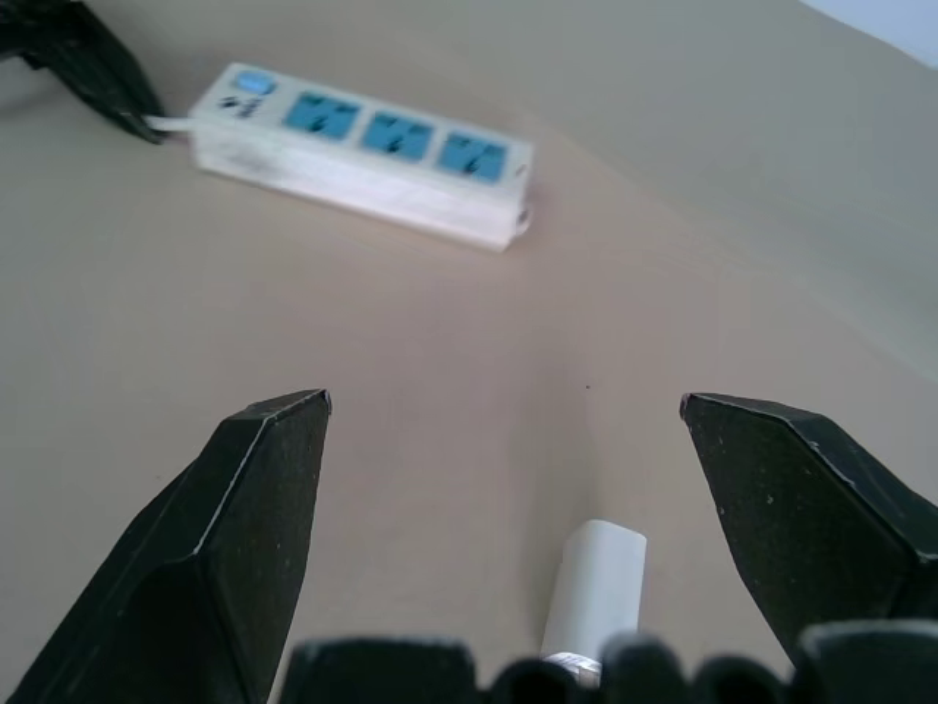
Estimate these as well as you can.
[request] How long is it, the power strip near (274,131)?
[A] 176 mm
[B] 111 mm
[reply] A
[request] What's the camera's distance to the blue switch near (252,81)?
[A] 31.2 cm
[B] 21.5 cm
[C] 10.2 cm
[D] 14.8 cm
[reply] A
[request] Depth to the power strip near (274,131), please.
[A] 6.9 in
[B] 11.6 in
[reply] B
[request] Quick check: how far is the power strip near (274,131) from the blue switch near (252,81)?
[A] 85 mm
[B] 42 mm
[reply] B
